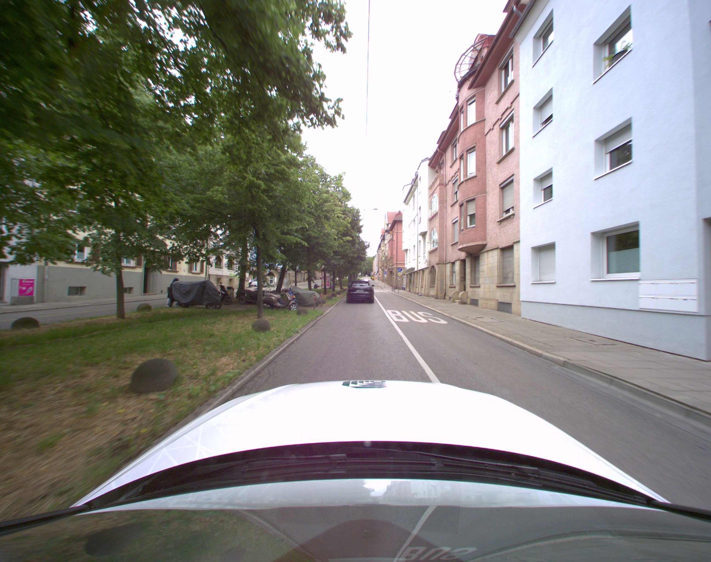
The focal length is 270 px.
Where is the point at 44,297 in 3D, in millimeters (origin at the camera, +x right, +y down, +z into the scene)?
(-18210, 1028, 15338)

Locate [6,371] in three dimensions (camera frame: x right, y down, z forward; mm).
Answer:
(-4847, 1244, 3647)

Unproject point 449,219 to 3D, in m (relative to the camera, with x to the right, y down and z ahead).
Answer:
(7.58, -5.01, 22.75)

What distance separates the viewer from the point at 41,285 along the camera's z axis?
15.2 meters

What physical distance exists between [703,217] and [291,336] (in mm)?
9246

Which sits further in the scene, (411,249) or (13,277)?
(411,249)

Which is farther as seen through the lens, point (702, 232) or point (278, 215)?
point (278, 215)

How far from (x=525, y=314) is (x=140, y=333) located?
1295 centimetres

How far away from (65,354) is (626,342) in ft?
39.0

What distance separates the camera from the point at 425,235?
27846 millimetres

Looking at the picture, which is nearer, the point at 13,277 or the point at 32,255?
the point at 32,255

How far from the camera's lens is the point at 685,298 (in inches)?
219

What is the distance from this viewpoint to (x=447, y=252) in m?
22.9

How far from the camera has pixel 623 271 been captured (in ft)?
24.1

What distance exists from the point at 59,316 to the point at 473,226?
2011 cm

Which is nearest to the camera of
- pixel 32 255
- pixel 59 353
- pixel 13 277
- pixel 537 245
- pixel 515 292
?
pixel 59 353

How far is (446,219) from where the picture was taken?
76.5 ft

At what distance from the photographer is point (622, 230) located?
7310mm

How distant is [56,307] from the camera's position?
14.0m

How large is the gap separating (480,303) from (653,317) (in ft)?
32.4

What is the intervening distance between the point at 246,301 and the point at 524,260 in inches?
584

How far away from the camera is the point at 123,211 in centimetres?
422

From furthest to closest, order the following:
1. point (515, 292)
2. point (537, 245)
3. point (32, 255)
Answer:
point (515, 292) > point (537, 245) > point (32, 255)
